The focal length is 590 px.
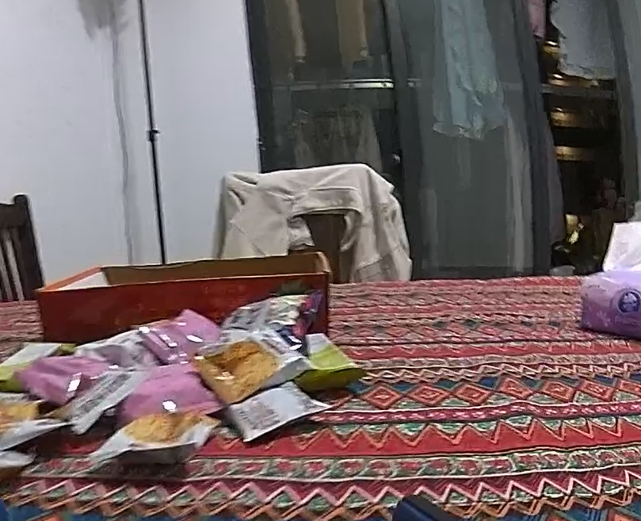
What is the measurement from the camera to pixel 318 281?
61.2 centimetres

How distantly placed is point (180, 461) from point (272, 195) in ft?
4.390

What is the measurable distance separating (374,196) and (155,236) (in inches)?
36.77

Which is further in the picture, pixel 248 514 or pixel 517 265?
pixel 517 265

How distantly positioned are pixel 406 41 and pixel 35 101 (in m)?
1.512

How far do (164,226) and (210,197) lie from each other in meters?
0.208

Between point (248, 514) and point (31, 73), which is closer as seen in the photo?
point (248, 514)

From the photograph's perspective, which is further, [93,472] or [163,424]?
[163,424]

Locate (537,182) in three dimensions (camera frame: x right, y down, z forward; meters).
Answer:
(0.923, -0.349, 2.371)

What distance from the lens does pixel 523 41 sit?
7.463 ft

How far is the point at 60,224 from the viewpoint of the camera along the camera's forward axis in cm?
165.7

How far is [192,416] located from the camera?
345 mm

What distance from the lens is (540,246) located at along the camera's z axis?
238.1cm

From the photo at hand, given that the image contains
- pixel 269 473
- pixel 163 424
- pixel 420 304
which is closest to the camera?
pixel 269 473

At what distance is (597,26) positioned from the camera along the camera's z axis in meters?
2.863

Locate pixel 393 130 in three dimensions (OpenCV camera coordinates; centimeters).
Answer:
(31.9, -55.1, 245.2)

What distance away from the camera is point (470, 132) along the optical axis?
8.926 ft

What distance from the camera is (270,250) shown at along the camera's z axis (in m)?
1.616

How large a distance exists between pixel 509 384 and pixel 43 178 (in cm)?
150.8

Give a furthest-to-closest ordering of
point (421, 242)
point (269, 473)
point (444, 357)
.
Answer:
1. point (421, 242)
2. point (444, 357)
3. point (269, 473)

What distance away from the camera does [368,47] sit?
2.408 metres

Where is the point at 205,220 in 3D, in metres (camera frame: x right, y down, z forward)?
(-0.431, -0.157, 2.211)

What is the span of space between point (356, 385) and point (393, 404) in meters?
0.048
